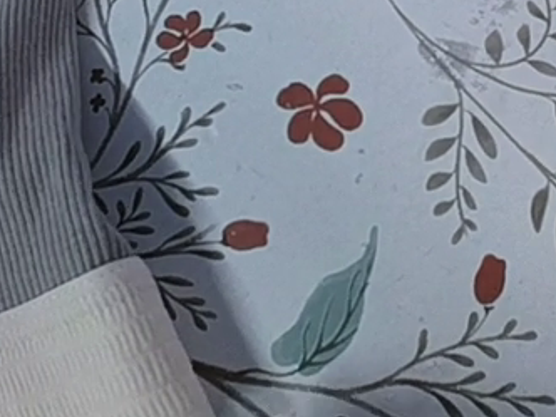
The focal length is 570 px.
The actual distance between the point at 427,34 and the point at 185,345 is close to 82 mm.
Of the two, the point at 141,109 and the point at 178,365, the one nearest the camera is the point at 178,365.
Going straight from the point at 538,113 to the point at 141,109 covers 85 mm.
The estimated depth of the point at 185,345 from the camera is 115 mm.
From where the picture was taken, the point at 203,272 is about 116 mm away.
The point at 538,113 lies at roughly 106 mm from the camera.
